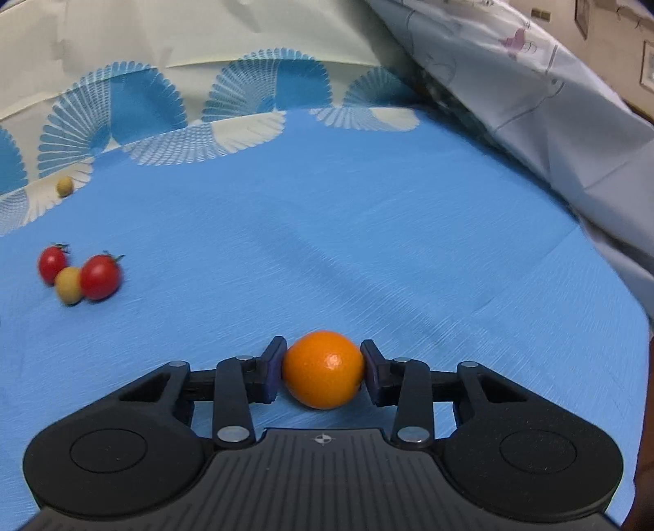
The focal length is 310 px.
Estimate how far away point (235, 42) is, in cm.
39.8
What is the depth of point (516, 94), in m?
0.377
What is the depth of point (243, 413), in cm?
6.6
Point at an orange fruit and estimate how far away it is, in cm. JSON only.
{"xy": [323, 367], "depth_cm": 11.4}
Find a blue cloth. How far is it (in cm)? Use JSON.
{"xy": [412, 242], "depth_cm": 24.6}
